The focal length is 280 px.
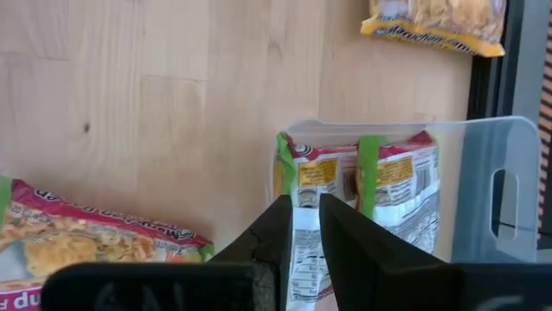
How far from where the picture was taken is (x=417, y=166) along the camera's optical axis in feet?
0.605

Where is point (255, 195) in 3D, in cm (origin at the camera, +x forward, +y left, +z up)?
(23.0, 1.7, -3.1)

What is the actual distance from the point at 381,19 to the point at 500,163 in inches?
6.45

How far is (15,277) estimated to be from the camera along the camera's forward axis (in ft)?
0.547

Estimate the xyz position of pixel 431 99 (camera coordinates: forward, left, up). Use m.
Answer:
(0.265, -0.148, 0.055)

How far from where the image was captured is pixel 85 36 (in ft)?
0.634

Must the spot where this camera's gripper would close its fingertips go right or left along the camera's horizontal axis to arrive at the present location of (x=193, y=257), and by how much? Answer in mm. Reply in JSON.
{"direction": "left", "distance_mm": 69}

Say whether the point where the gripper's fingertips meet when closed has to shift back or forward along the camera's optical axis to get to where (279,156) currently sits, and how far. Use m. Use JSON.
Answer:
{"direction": "forward", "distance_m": 0.042}

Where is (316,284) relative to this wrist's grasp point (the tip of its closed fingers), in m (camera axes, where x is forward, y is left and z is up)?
(0.047, -0.012, -0.052)

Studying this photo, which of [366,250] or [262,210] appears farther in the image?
[262,210]

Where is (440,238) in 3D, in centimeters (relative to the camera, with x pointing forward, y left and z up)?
(27.8, -16.4, -8.1)

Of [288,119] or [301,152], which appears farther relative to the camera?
[288,119]

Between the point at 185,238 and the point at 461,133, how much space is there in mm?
274

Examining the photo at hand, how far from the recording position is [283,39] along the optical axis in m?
0.227

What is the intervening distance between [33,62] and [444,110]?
33.8 cm

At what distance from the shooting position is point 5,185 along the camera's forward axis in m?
0.170

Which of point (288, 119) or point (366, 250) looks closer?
point (366, 250)

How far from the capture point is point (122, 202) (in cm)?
20.6

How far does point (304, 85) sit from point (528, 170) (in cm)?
19.5

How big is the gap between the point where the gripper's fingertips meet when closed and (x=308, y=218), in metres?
0.045

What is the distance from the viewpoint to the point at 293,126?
23.4 centimetres

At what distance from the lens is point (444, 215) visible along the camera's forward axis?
27.8 centimetres

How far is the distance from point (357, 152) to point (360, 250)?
10.8 cm

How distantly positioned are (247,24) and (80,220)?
18.2 centimetres

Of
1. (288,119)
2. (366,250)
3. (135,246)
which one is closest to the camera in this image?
(366,250)

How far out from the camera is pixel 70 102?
7.63 inches

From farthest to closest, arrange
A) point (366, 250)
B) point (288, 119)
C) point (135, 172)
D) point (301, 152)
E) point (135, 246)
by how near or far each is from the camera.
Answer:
point (288, 119)
point (135, 172)
point (135, 246)
point (301, 152)
point (366, 250)
